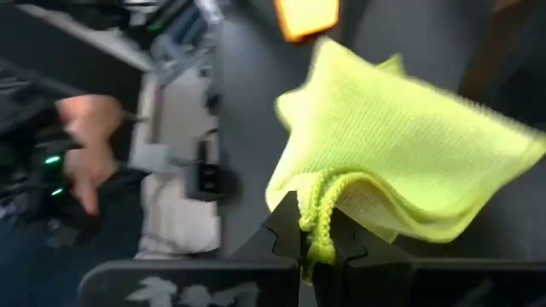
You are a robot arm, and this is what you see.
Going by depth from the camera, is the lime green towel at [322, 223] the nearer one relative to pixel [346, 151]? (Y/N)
Y

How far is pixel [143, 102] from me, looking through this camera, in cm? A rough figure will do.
242

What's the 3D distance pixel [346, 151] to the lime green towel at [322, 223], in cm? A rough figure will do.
5

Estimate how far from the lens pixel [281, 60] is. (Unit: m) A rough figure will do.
0.36

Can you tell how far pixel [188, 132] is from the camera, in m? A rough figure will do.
1.93

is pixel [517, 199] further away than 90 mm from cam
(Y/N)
Y

